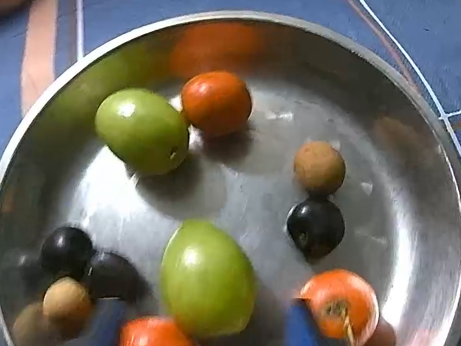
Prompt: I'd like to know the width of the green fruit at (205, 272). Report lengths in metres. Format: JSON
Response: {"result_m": 0.037}

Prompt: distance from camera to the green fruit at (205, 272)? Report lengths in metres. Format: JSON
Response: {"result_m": 0.138}

